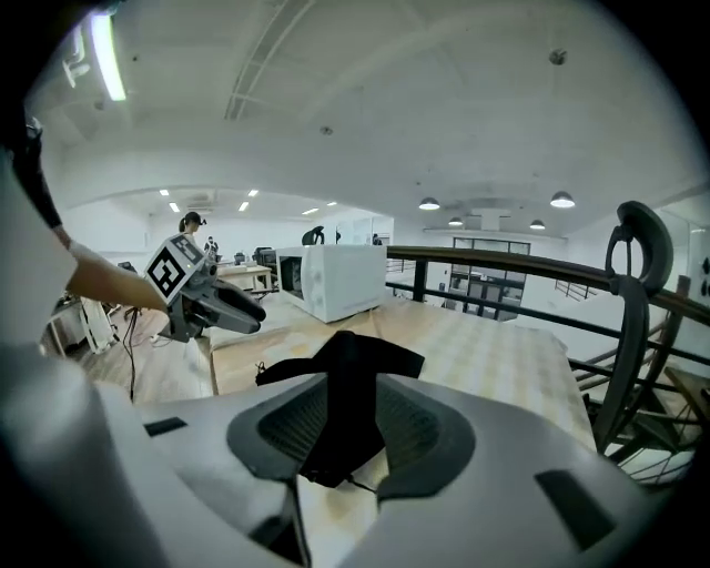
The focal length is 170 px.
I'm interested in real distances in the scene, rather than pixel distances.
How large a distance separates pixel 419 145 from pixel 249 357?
3987mm

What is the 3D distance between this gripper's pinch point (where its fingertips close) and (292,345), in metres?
0.347

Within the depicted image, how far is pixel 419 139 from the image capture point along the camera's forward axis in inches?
92.87

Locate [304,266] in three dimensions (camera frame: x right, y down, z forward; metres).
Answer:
(-0.158, -0.075, 0.514)

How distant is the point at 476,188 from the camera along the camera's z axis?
3456 mm

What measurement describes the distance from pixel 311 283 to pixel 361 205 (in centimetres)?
434.3

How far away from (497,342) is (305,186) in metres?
3.750

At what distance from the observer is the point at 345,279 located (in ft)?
1.712

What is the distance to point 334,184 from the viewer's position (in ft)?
10.784

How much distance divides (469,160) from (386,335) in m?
4.284

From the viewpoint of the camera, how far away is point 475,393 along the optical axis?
9.40 inches

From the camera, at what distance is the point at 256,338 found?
425mm

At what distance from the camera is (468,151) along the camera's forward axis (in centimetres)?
235.8

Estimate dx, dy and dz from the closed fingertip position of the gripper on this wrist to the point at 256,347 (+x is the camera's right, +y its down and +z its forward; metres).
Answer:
(-0.244, 0.094, 0.276)

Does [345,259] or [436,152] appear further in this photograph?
[436,152]

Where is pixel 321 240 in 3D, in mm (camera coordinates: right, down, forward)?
(-233, -350, 1125)

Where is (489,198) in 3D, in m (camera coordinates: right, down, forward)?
(3.878, -2.658, 3.674)

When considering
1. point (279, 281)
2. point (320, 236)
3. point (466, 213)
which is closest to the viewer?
point (279, 281)

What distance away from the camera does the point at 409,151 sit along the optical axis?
8.925 feet

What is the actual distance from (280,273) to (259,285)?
9.063ft

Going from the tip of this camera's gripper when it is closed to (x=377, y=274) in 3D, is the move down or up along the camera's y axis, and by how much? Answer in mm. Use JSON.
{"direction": "up", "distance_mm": 113}

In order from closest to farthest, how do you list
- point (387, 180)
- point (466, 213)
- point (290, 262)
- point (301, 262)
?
1. point (301, 262)
2. point (290, 262)
3. point (387, 180)
4. point (466, 213)

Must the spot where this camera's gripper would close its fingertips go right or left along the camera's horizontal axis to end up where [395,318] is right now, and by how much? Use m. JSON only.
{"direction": "right", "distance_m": 0.151}

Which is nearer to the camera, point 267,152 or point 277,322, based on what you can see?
point 277,322

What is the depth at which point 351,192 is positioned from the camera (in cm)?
367.5

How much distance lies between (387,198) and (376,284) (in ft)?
15.185

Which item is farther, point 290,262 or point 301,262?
point 290,262
